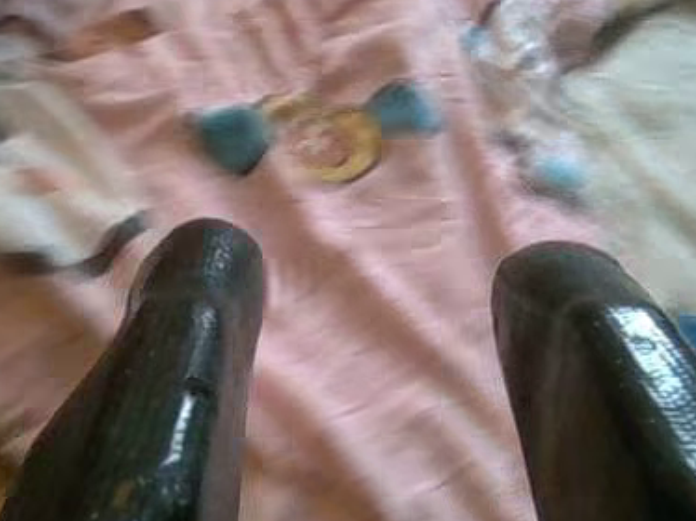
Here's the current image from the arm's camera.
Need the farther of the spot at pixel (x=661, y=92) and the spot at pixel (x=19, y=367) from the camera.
The spot at pixel (x=661, y=92).
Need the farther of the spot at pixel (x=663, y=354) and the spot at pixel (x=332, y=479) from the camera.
The spot at pixel (x=332, y=479).
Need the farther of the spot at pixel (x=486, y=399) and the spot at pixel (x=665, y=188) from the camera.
The spot at pixel (x=665, y=188).
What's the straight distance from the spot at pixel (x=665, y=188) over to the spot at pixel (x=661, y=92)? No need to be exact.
14 centimeters.
